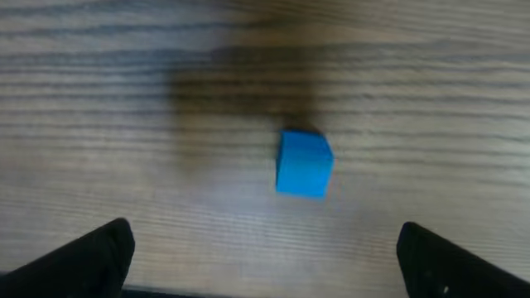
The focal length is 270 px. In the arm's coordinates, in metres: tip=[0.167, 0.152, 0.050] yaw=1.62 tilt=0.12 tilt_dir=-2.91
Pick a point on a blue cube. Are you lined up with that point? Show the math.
Blue cube: pixel (304, 164)
Where the gripper would land: (268, 159)
Gap right in the picture ≈ 0.017 m
Gap up in the picture ≈ 0.009 m
Picture right, in the arm's axes = (cos(yaw), sin(yaw)) = (cos(1.62), sin(1.62)) = (-0.049, 0.999)
Picture up, in the arm's axes = (-sin(yaw), cos(yaw)) = (-0.999, -0.049)
Move = gap right × picture right + gap up × picture up = 0.017 × (-0.049, 0.999) + 0.009 × (-0.999, -0.049) = (-0.010, 0.017) m
Target = tip + move = (0.167, 0.152) + (-0.010, 0.017) = (0.157, 0.169) m
Distance to move = √((-0.010)² + 0.017²) = 0.01972 m
Lined up (within 0.02 m)? 0.01972 < 0.02, so yes
